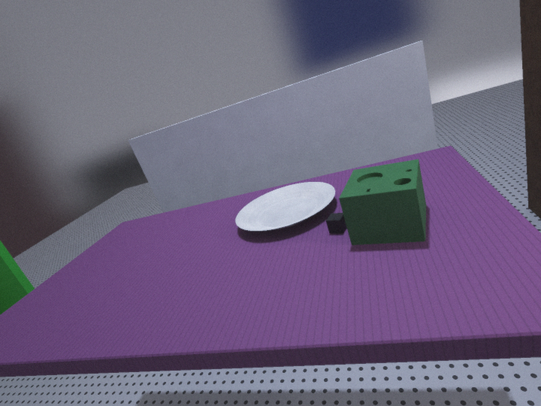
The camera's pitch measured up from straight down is 70°.
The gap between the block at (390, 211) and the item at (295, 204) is 5.7 centimetres.
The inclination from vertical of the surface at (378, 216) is 0°.
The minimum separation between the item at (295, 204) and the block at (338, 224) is 3.1 centimetres.
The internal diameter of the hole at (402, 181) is 2.3 centimetres.
